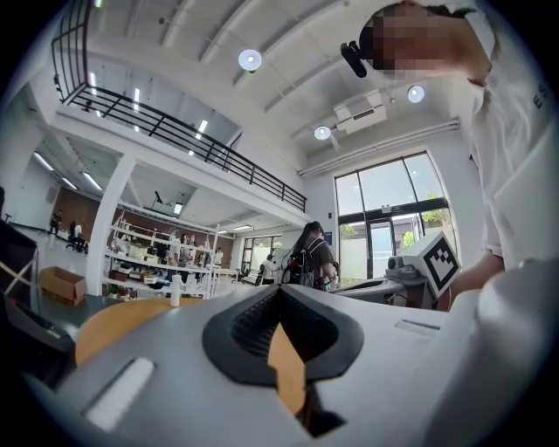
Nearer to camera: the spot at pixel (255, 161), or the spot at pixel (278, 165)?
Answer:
the spot at pixel (255, 161)
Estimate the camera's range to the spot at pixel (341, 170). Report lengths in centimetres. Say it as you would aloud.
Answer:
four hundred fifty-nine centimetres
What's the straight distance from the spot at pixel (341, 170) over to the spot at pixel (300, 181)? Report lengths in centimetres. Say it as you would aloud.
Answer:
one hundred seventy-three centimetres
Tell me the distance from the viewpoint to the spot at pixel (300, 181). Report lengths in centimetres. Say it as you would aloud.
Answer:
five hundred forty-eight centimetres
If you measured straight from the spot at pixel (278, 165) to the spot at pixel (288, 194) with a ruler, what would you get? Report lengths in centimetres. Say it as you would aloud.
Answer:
one hundred twelve centimetres
